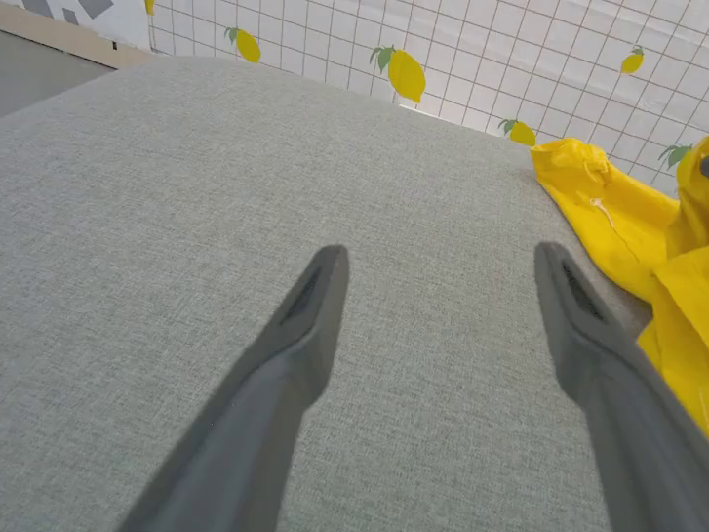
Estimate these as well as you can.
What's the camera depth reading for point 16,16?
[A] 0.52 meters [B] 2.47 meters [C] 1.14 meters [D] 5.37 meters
C
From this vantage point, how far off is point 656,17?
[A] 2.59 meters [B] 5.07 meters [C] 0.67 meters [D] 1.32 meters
C
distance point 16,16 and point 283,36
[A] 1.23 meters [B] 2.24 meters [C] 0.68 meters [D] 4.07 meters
C
